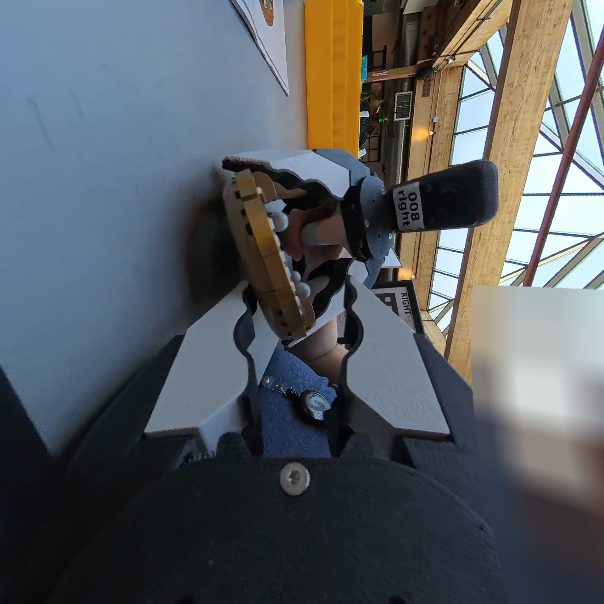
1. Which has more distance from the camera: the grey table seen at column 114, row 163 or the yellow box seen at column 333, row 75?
yellow box
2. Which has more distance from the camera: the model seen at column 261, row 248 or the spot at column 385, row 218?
spot at column 385, row 218
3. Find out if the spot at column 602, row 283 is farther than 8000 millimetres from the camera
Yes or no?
no
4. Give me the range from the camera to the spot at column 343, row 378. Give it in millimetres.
76
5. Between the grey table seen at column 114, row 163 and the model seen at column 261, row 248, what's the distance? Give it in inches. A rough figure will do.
2
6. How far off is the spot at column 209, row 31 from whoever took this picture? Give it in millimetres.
136
